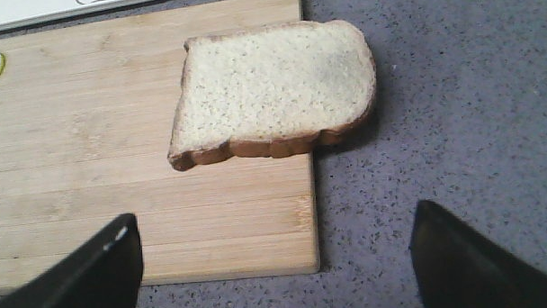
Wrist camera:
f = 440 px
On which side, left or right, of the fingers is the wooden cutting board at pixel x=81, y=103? left
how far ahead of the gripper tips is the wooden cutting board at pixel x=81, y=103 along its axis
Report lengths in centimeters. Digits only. 23.7
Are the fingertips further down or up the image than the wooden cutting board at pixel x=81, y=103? down
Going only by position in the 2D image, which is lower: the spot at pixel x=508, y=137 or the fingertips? the fingertips
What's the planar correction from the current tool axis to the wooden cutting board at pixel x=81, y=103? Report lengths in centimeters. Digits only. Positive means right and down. -15.6, 4.1
